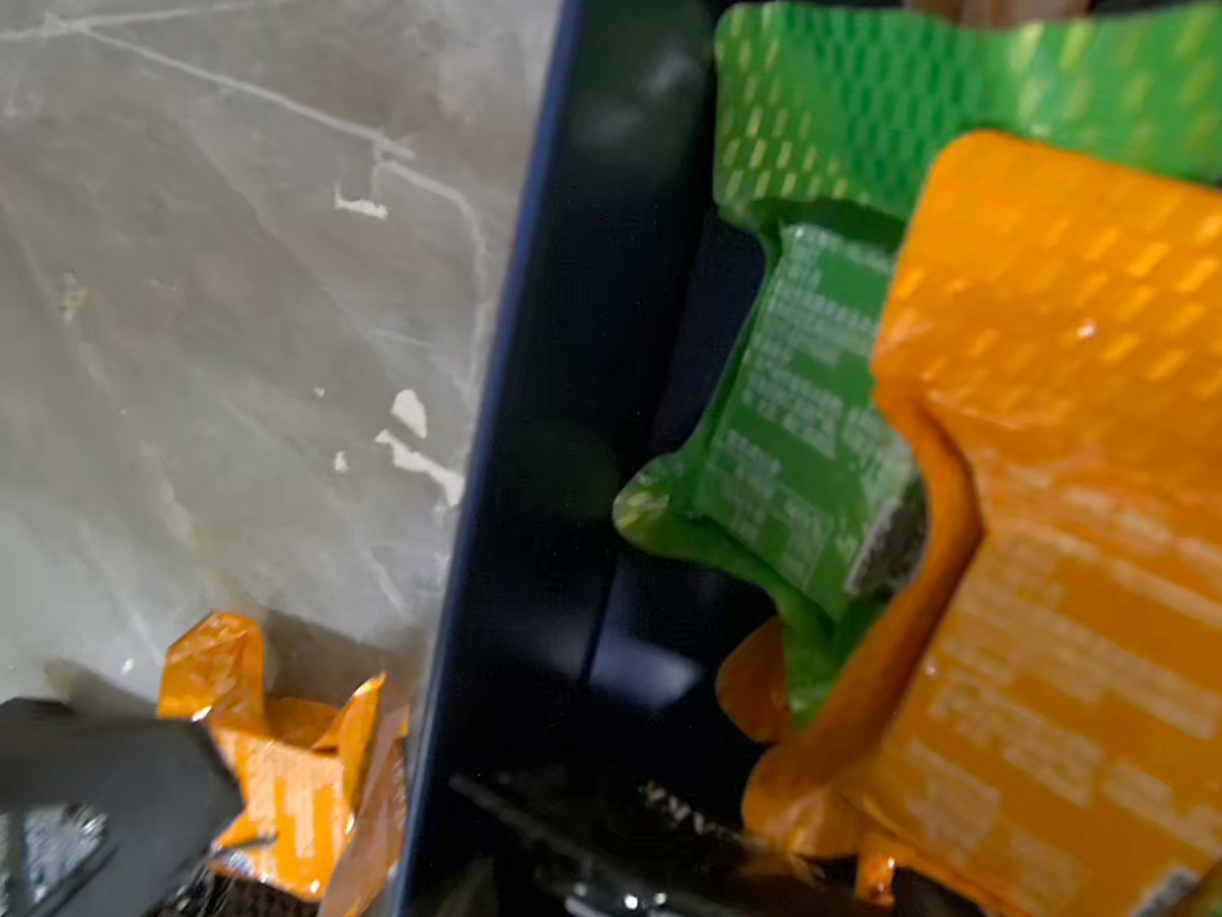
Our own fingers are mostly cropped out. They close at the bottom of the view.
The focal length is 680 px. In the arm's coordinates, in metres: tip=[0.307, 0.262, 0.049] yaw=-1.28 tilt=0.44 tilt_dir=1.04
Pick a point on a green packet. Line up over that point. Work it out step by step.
Green packet: pixel (786, 498)
Spot straight below the gripper: (742, 754)
Error right in the picture ~ 0.011 m
Error up in the picture ~ 0.050 m
Picture right, in the arm's axes = (cos(yaw), sin(yaw)) = (cos(-1.28), sin(-1.28)) = (0.287, -0.958)
Picture up, in the arm's axes = (-sin(yaw), cos(yaw)) = (0.958, 0.287)
Move = error right * picture right + error up * picture up = 0.011 * (0.287, -0.958) + 0.050 * (0.958, 0.287) = (0.051, 0.004) m
Target = tip + move = (0.307, 0.262) + (0.051, 0.004) = (0.358, 0.266) m
Length of the move = sqrt(0.051**2 + 0.004**2) = 0.051 m
Lined up before the move (within 0.02 m)? 0.051 >= 0.02, so no
